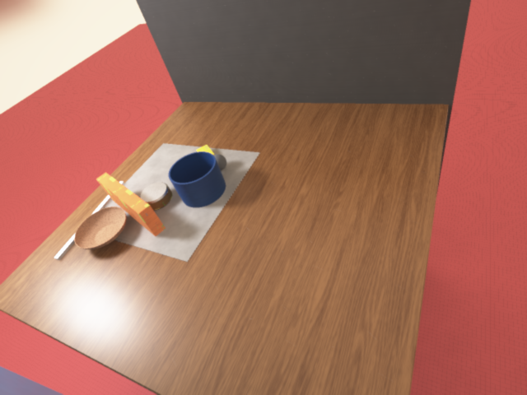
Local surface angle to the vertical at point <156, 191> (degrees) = 90
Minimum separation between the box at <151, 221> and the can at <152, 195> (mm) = 7
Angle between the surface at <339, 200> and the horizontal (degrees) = 0
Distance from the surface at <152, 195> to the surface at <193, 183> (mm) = 160
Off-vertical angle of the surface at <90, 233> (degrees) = 59
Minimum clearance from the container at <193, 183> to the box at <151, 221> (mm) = 82
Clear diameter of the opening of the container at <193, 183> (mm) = 121
